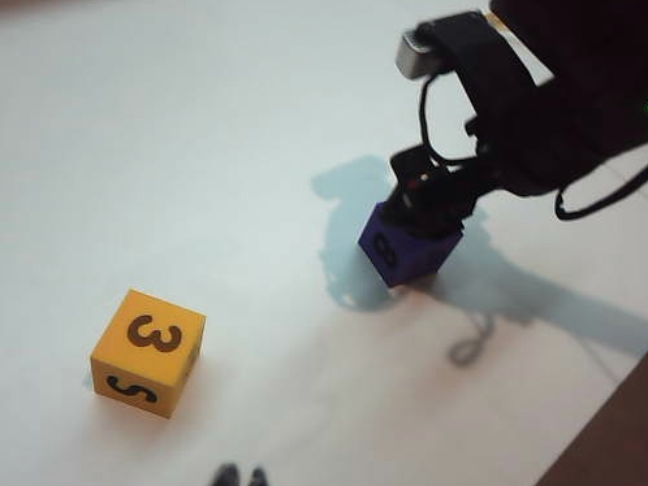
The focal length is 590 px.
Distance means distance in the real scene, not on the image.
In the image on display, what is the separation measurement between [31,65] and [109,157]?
132 millimetres

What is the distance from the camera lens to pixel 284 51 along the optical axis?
25.16 inches

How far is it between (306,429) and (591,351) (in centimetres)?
25.2

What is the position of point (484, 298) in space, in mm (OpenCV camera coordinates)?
(133, 46, 496)

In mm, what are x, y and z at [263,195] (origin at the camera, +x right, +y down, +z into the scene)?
(-52, -41, 506)

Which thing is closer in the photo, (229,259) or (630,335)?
(229,259)

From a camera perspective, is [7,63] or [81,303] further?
[7,63]

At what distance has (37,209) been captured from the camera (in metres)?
0.441

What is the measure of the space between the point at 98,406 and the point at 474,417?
257mm

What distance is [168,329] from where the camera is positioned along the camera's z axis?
353mm

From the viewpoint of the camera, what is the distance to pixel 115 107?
526 millimetres

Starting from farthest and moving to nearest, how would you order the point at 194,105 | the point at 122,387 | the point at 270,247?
the point at 194,105 → the point at 270,247 → the point at 122,387

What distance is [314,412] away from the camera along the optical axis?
39.8cm

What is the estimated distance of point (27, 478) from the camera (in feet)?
1.084

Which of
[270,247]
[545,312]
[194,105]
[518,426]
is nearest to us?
[518,426]

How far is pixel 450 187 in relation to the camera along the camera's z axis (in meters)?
0.365

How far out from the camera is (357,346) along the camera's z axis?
17.21 inches

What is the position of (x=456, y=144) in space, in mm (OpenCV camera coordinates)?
(135, -100, 612)

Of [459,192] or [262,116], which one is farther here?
[262,116]

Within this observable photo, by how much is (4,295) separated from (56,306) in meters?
0.034

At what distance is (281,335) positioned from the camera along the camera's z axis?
427 mm

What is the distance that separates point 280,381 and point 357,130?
28.4 cm

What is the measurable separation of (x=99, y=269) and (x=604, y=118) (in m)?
0.334
